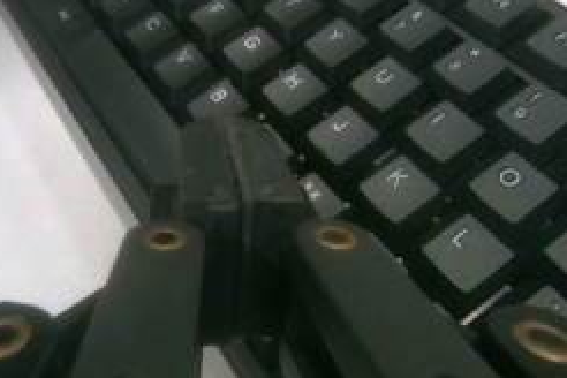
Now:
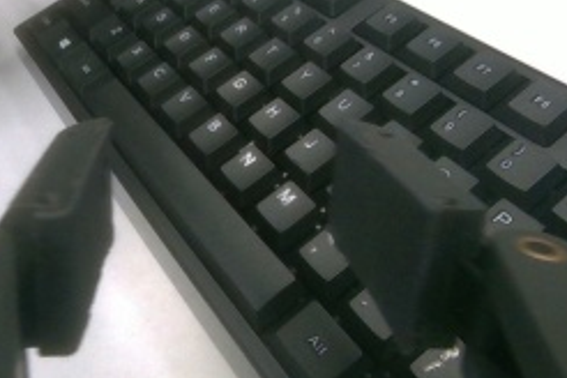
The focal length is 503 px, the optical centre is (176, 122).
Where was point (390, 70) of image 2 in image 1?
[443, 35]
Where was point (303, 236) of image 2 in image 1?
hidden
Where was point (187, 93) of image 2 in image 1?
[187, 52]
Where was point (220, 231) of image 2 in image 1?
hidden
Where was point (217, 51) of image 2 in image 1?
[225, 1]
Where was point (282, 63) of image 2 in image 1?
[305, 19]
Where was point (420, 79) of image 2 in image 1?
[482, 49]
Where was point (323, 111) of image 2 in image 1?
[356, 84]
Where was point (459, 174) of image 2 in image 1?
[533, 177]
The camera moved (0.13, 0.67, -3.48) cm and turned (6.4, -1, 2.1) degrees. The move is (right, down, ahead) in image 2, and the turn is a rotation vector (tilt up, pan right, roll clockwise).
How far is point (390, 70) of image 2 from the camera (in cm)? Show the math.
Same point in image 1: (443, 35)
Lens distortion: small
Corrected for the turn = (443, 35) rotated by (-6.4, 1, -2.1) degrees = (448, 82)
Shift in x = 448 - 390 = 58 px
Pixels from centre = 448 - 176 = 272 px
Depth = (focal length * move right - pixels from centre * move ahead) / shift = (503 * 0.13 - 272 * (-3.48)) / 58 = (65.39 - (-946.56)) / 58 = 1011.95 / 58 = 17.4 cm
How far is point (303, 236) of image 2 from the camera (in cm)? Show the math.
Same point in image 1: hidden, so can't triangulate
Estimated depth ~ 14.7 cm
